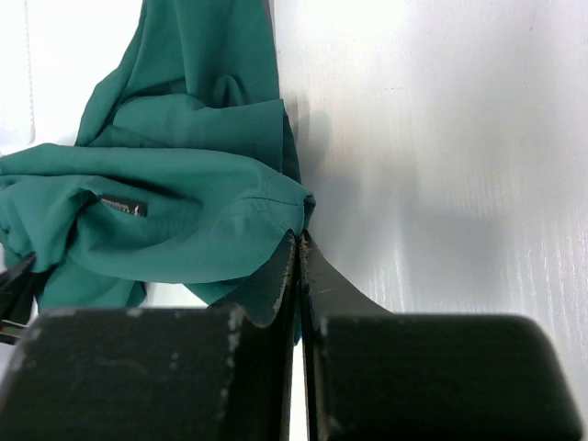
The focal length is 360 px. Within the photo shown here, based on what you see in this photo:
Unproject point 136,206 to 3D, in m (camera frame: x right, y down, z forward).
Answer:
(-0.130, -0.014, 0.288)

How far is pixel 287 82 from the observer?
0.248 meters

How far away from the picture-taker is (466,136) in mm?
177

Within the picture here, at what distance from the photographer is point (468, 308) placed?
0.177m

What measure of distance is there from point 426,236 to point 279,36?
174 millimetres

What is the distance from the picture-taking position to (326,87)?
9.00 inches

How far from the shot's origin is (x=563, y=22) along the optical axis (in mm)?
156

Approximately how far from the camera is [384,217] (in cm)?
20.2

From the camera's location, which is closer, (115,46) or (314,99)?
(314,99)

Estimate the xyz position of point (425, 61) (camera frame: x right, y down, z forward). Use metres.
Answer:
(0.069, -0.087, 0.191)

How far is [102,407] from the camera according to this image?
3.2 centimetres

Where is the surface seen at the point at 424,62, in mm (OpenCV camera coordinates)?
(68, -86, 192)

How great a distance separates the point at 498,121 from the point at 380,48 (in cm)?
8.1

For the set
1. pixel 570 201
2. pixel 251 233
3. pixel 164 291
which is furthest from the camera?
pixel 164 291

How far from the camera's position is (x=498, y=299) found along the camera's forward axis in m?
0.170

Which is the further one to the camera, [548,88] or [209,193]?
[209,193]

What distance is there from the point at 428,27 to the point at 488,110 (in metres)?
0.058

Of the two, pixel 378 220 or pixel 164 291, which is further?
pixel 164 291

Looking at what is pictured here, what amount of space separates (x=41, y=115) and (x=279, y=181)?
0.508 m

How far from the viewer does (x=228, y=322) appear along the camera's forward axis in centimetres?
3.6

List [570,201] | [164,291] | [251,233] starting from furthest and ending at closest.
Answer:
1. [164,291]
2. [251,233]
3. [570,201]

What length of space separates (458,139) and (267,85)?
0.137 meters

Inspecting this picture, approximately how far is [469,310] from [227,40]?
0.767 feet
